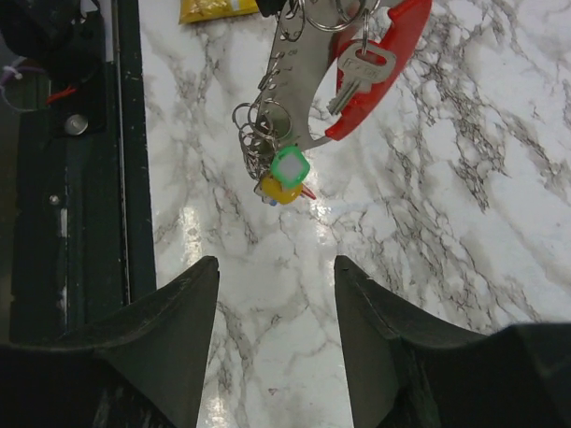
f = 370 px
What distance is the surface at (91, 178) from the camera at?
45.1cm.
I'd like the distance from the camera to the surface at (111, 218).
43.3cm.
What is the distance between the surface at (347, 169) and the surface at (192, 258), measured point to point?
20.6cm.
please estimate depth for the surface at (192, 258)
41.1cm.
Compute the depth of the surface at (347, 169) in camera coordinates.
43.7cm.
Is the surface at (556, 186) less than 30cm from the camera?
No.
